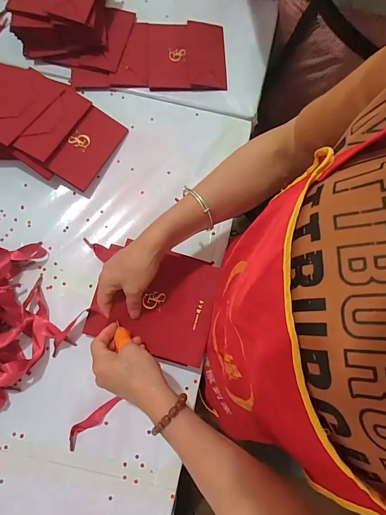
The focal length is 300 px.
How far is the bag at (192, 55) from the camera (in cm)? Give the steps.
Edges: (148, 55), (225, 55)
Real size ≈ 13.9 cm
Apparent size = 225 - 148 = 77 px
Depth = focal length · real size / apparent size = 300 · 13.9 / 77 = 54.2 cm
